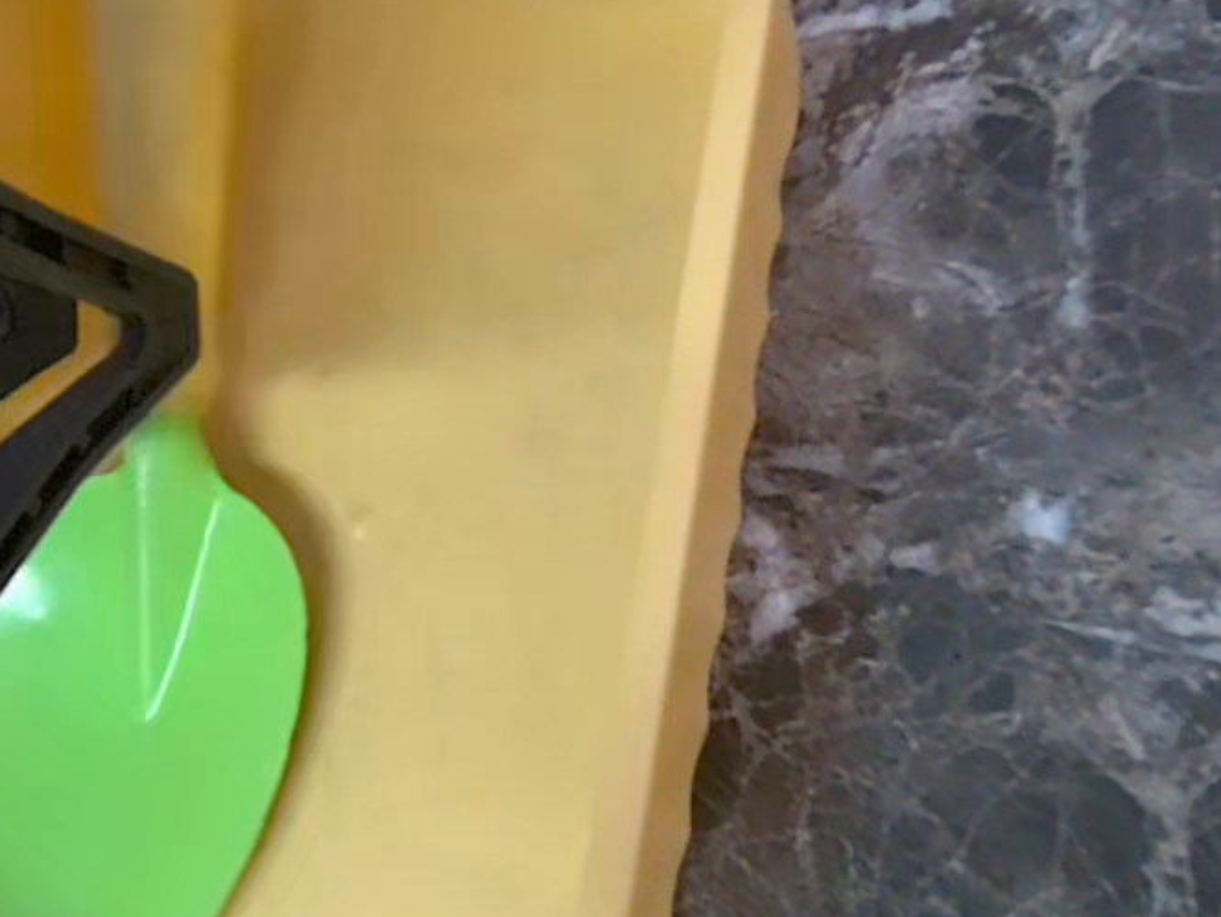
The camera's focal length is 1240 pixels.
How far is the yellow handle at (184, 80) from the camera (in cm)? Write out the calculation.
Real size: about 2.4 cm
Edges: (94, 80), (237, 80)
Size in pixels = 237 - 94 = 143 px
Distance from the camera = focal length * real size / size in pixels = 1240 * 2.4 / 143 = 20.8 cm
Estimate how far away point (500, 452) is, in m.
0.221
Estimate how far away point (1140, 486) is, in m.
0.188
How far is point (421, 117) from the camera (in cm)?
24.3
